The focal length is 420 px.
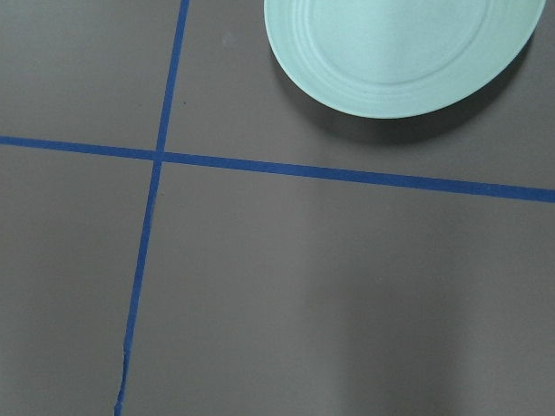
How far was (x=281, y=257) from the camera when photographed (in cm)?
38.9

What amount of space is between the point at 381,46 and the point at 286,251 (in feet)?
0.664

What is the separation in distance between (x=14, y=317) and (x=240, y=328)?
0.284m

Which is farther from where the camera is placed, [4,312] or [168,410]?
[4,312]

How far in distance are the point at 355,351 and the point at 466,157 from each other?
190 millimetres

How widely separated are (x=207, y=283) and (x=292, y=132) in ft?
0.551

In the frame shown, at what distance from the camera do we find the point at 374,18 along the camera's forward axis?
14.76 inches

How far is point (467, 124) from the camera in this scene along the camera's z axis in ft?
1.144

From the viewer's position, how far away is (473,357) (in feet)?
1.093

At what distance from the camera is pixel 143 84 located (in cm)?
45.3

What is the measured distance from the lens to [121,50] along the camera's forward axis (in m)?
0.466

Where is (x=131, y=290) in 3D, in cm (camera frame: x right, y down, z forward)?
(-15.2, 8.6, 43.7)

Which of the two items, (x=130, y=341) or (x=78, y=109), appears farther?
(x=78, y=109)

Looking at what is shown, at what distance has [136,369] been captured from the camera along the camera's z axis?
0.427 meters

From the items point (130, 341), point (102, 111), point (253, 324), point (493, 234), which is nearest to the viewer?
point (493, 234)

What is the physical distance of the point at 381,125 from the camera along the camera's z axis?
1.216 ft

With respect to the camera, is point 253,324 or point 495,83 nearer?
point 495,83

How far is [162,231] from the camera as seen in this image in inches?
16.98

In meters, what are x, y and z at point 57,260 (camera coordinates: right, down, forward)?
(-0.246, 0.059, 0.471)

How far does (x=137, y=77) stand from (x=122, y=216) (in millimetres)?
151

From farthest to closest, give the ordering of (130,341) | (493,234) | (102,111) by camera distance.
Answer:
(102,111) → (130,341) → (493,234)

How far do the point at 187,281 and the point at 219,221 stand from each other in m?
0.068

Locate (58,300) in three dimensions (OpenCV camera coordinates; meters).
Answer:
(-0.243, 0.103, 0.466)
